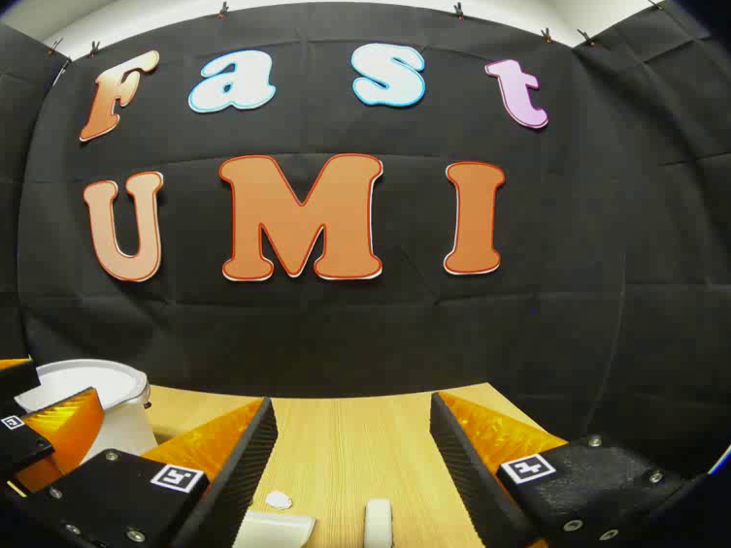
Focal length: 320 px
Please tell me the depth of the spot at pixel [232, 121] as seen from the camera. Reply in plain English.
The spot at pixel [232, 121] is at a depth of 0.533 m.
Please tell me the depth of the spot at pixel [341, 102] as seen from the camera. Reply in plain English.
The spot at pixel [341, 102] is at a depth of 0.571 m.
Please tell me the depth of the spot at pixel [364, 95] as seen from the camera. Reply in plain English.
The spot at pixel [364, 95] is at a depth of 0.578 m.
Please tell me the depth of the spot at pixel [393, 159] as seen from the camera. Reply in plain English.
The spot at pixel [393, 159] is at a depth of 0.616 m.
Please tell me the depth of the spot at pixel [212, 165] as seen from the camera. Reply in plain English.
The spot at pixel [212, 165] is at a depth of 0.541 m.
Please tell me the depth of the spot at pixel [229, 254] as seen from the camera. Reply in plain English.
The spot at pixel [229, 254] is at a depth of 0.587 m.
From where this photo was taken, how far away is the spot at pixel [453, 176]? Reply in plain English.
Measured from the camera, the spot at pixel [453, 176] is 0.652 m away.
